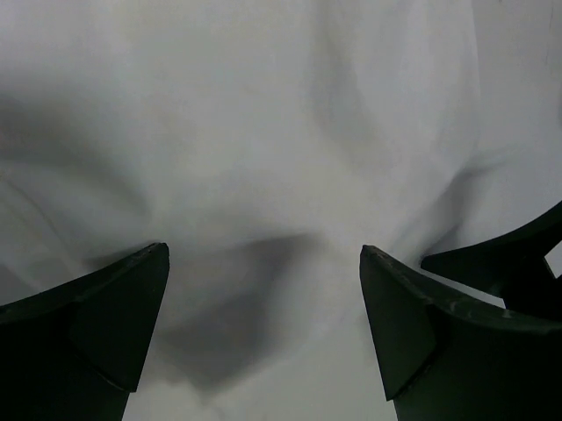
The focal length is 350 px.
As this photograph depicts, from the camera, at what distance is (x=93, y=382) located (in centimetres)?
9.1

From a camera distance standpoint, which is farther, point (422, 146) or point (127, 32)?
point (422, 146)

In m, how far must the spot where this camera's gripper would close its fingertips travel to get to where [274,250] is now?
0.055

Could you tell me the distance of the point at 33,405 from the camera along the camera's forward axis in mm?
73

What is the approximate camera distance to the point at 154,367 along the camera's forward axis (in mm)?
178

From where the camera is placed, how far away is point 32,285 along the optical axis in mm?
136

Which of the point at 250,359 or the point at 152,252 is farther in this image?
the point at 250,359

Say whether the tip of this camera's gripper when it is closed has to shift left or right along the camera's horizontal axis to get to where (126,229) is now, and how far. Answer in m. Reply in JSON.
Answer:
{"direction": "left", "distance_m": 0.060}

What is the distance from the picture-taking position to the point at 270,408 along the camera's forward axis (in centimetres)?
23.8

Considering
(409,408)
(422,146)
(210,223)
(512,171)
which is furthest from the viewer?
(512,171)

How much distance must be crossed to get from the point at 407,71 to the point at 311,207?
0.387 ft

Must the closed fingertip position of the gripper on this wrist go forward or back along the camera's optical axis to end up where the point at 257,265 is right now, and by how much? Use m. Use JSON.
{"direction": "forward", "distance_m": 0.049}

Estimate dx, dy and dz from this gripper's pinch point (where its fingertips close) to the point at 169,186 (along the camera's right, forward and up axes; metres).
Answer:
(-0.042, 0.007, 0.029)

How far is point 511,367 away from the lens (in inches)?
2.13

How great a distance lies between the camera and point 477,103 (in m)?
0.298

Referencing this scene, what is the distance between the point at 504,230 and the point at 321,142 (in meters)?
0.323

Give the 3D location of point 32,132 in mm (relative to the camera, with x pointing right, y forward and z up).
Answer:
(-88, 123, 29)

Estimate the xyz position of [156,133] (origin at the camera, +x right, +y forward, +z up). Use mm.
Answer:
(-51, 148, 35)

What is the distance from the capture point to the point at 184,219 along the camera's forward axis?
0.537ft

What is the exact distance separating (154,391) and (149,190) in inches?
4.28

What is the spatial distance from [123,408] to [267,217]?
11.2 cm

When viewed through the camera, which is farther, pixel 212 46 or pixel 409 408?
pixel 212 46

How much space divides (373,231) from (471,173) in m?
0.142

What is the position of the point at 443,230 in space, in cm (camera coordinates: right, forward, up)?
(15.6, 31.8, -1.5)

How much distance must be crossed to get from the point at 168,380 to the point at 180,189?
0.343 ft

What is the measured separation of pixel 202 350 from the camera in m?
0.192

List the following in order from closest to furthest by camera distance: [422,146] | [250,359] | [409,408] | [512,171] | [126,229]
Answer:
[409,408], [126,229], [250,359], [422,146], [512,171]
